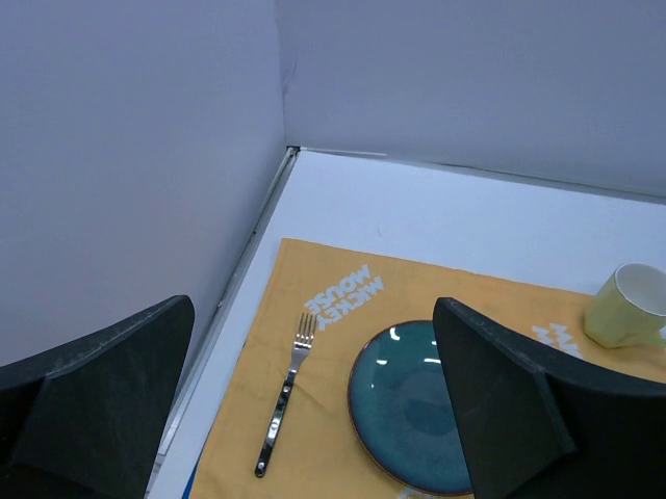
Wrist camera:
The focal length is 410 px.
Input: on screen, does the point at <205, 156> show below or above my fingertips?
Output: The point at <205, 156> appears above the fingertips in the camera image.
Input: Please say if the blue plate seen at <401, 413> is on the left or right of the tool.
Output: That's right.
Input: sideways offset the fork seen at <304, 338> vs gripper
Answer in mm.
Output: I'd say 30 millimetres to the left.
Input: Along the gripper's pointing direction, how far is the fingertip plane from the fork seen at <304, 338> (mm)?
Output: 192 millimetres.
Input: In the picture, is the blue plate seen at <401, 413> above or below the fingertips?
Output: In the picture, the blue plate seen at <401, 413> is below the fingertips.
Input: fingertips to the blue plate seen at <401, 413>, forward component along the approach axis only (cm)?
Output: The blue plate seen at <401, 413>: 8.7 centimetres.
